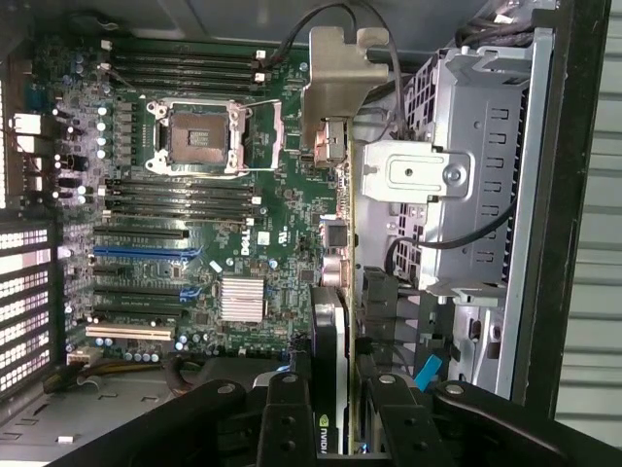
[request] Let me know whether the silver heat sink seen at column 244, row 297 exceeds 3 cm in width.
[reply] yes
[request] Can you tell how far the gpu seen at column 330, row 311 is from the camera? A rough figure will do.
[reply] 14 cm
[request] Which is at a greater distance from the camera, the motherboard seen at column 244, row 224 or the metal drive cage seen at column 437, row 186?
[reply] the motherboard
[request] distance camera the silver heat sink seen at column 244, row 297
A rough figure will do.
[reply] 38 cm
